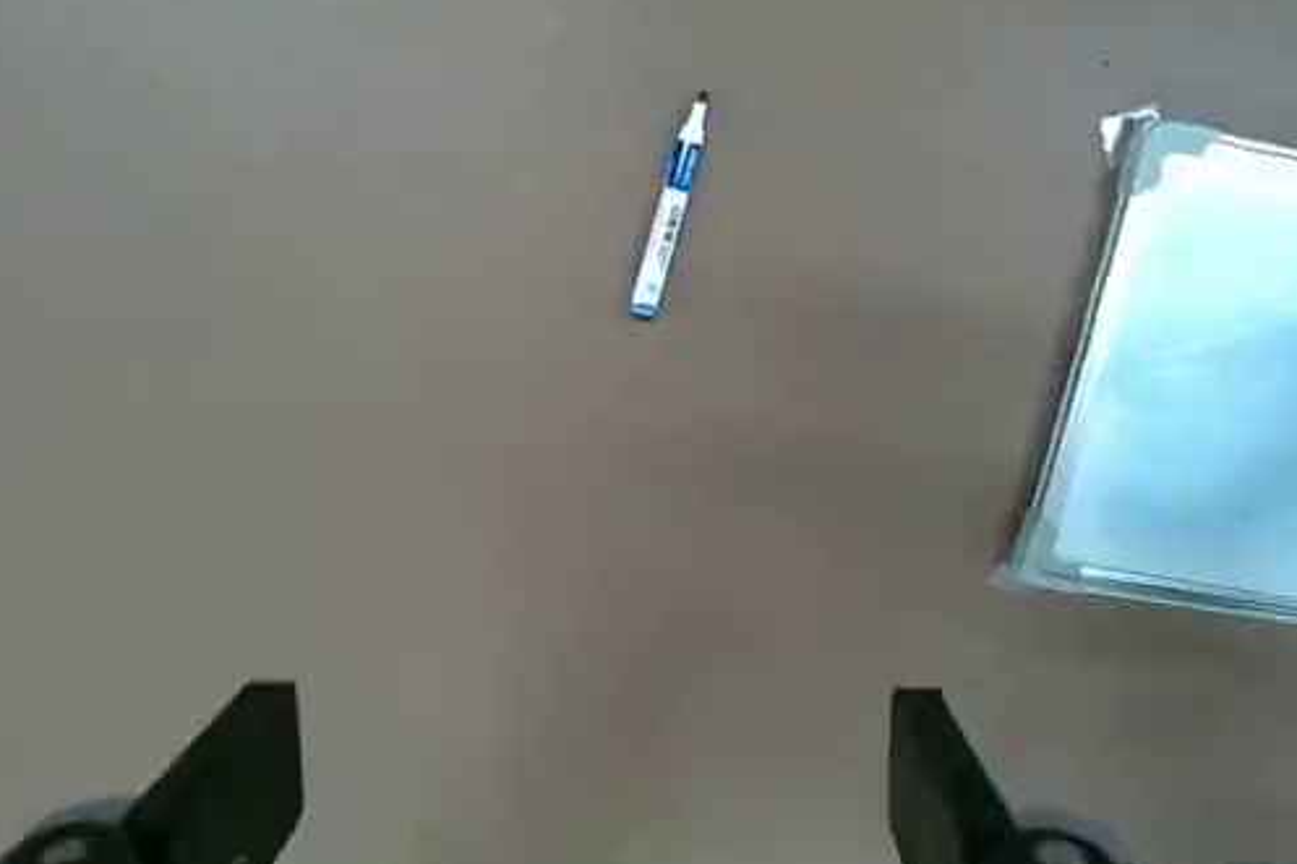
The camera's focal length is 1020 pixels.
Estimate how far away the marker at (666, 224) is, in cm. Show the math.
Real span ≈ 13.8 cm
Endpoints: (639, 320), (704, 91)
Span in the image = √((704 − 639)² + (320 − 91)²) = 238 px
Distance from the camera = focal length × real span ÷ span in the image = 1020 × 13.8 ÷ 238 = 59.1 cm
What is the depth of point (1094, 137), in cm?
60.2
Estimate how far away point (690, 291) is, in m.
0.61
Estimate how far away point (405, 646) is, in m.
0.65
